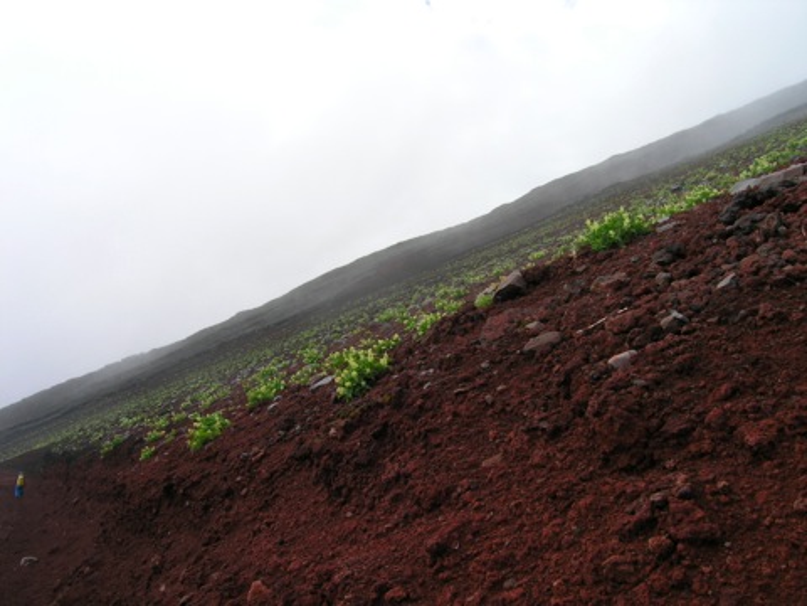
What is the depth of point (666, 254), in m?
5.89
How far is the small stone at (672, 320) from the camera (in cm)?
439.1
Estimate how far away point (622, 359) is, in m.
4.31
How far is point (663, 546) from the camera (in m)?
2.61
